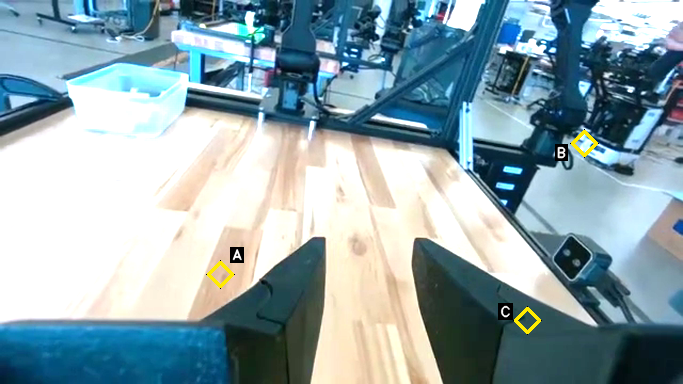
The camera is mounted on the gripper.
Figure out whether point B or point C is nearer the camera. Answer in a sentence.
Of the two, point C and point B, the one nearest the camera is point C.

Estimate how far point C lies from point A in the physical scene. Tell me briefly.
Point A and point C are 30.1cm apart.

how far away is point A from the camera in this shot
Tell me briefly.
In camera coordinates, point A has a depth of 31.8cm.

